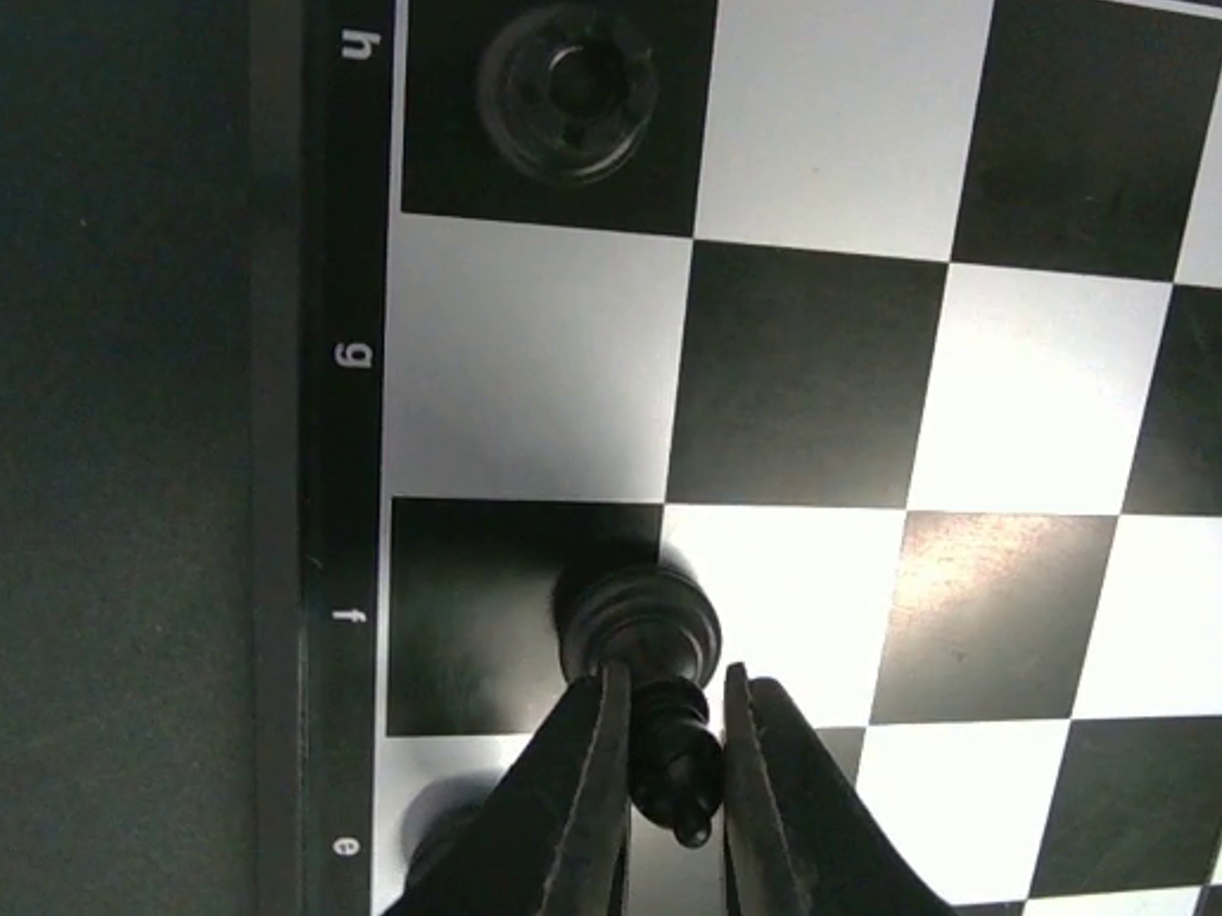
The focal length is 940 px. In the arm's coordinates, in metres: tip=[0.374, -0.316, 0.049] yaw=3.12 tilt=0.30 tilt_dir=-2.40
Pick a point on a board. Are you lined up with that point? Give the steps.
Board: at (983, 319)
Going straight down, the gripper lands at: (677, 725)
Offset right in the picture ≈ 0.042 m
Offset up in the picture ≈ 0.038 m
Picture right, in the arm's axes = (cos(yaw), sin(yaw)) = (cos(3.12), sin(3.12)) = (-1.000, 0.022)
Picture up, in the arm's axes = (-sin(yaw), cos(yaw)) = (-0.022, -1.000)
Move = offset right × picture right + offset up × picture up = 0.042 × (-1.000, 0.022) + 0.038 × (-0.022, -1.000) = (-0.043, -0.037) m
Goal = tip + move = (0.374, -0.316) + (-0.043, -0.037) = (0.331, -0.353) m
Distance to move = √((-0.043)² + (-0.037)²) = 0.057 m
Lined up (within 0.02 m)? 0.057 ≥ 0.02, so no
